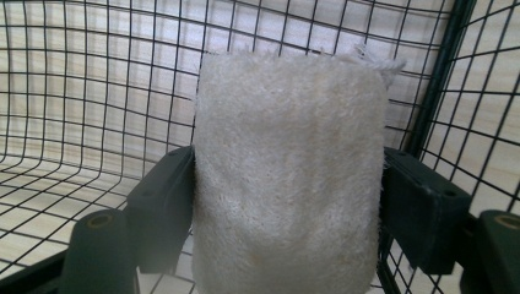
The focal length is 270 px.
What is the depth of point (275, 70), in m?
0.066
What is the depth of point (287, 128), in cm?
6.7
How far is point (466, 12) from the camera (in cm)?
11.0
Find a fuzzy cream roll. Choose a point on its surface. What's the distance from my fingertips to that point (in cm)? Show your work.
Where the fingertips would meet: pixel (280, 162), depth ≈ 11.2 cm
Fuzzy cream roll: pixel (287, 141), depth ≈ 6.8 cm
Forward = object depth - fingertip depth = 6.8 - 11.2 = -4.4 cm
Right of the fingertips ≈ -0.2 cm
Down from the fingertips ≈ -0.8 cm
Total distance = √(forward² + right² + down²) = √((-4.4)² + (-0.2)² + (-0.8)²) = 4.5 cm
